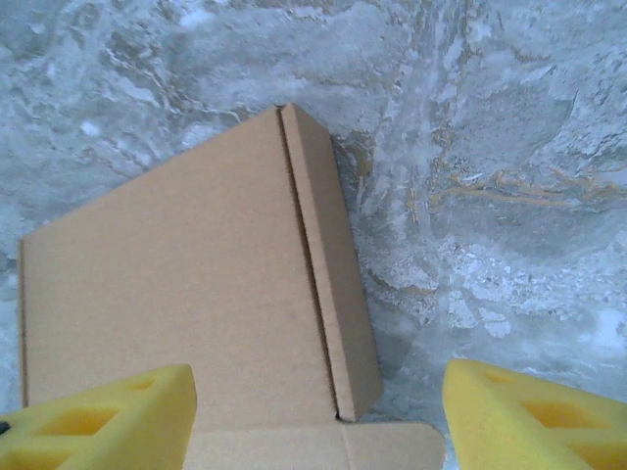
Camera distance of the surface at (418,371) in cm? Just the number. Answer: 20.8
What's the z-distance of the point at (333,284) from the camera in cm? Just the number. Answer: 18.6
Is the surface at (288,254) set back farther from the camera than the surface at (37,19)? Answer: no
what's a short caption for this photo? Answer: cardboard box between yellow gripper fingers
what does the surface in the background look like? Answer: it's a mottled grey and white surface with a marbled, stone-like look and a few tan streaks.
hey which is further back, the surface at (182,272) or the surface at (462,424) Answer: surface at (182,272)
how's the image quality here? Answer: it's a bit soft and grainy with a cool bluish tint, but the main shapes are easy to make out.
